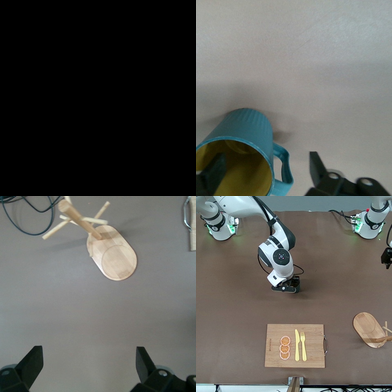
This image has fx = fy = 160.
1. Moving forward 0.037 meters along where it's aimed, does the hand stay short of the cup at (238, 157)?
yes
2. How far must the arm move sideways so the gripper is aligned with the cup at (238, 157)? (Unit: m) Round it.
left: 0.05
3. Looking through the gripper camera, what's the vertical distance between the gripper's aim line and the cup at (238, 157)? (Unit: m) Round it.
down: 0.03
